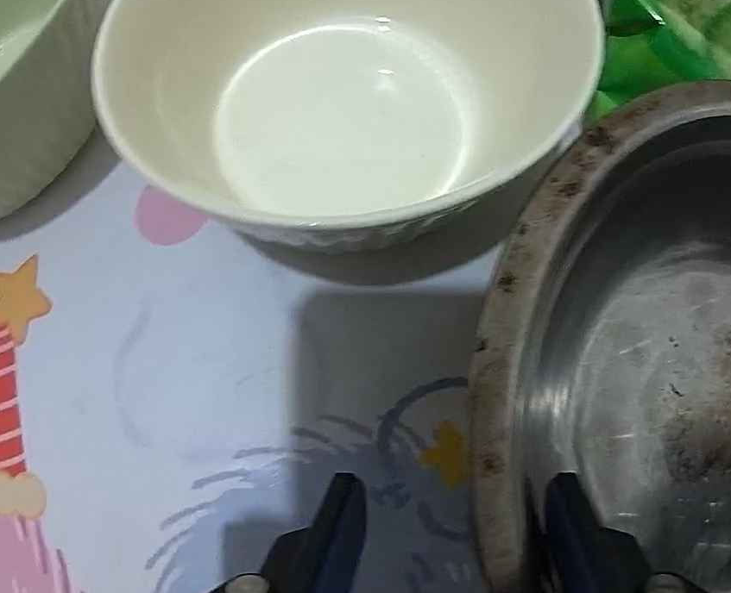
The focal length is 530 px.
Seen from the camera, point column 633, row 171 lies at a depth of 0.107 m.
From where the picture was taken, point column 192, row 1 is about 0.125 m away.
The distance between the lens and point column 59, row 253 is 0.154 m.
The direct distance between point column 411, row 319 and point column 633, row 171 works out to 0.071 m.
